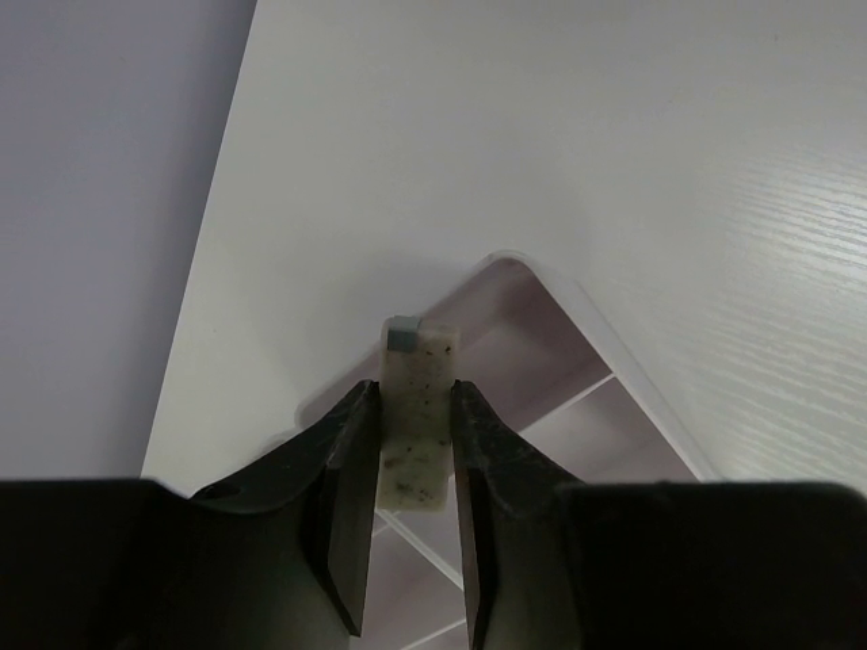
- Could you estimate how far the speckled off-white eraser block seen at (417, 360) is from the camera? I need it in inches.
- Roughly 5.4 inches.
